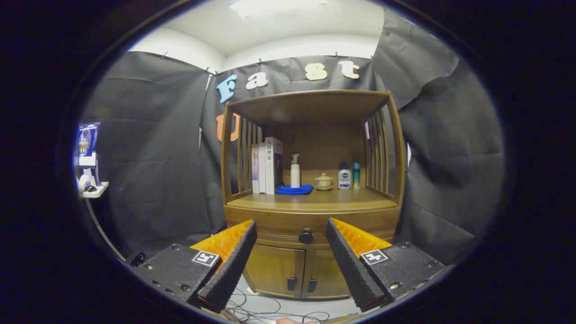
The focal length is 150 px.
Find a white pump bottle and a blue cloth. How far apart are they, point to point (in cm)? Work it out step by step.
White pump bottle: pixel (295, 171), depth ≈ 69.0 cm
Blue cloth: pixel (294, 190), depth ≈ 59.0 cm
Difference across the image ≈ 8.4 cm
Depth difference = 69.0 - 59.0 = 10.0 cm
Distance = √(difference across the image² + depth difference²) = √(8.4² + 10.0²) = 13.1 cm
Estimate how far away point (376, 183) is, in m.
0.516
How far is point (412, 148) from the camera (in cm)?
76.7
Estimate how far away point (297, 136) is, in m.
0.742
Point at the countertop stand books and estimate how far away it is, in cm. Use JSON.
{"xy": [267, 166], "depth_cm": 60.0}
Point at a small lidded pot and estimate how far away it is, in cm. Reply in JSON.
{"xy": [323, 181], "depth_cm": 63.1}
